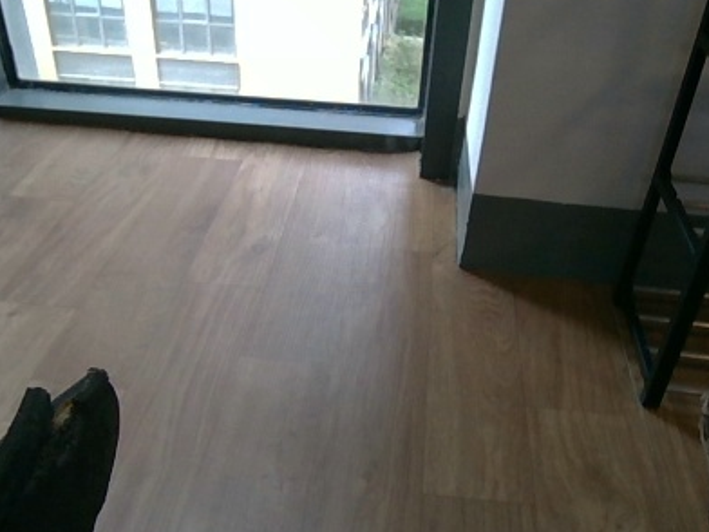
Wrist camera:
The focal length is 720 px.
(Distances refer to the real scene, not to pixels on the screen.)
Input: Please determine how far apart the spot at pixel x=107, y=95 and the spot at pixel x=331, y=161 are. Roughly is fine. Tell me briefly.
Output: My estimate is 20 in.
Input: Distance of the spot at pixel x=169, y=245 relative to the spot at pixel x=458, y=455? Roughly is fine. Tell me briefly.
Output: 20 in or so.
Input: How far are the spot at pixel x=178, y=525 and the spot at pixel x=208, y=0 from each other? Roughly is fine. Tell me briefly.
Output: The distance is about 39 in.
Input: What's the distance to the spot at pixel x=208, y=0 from the camera position? Roughly is fine. Tell me briefly.
Output: Somewhere near 52 in.
Input: how much further back is the spot at pixel x=169, y=245 compared to the spot at pixel x=178, y=525
Roughly is fine. Tell me briefly.
Output: Around 14 in deeper.
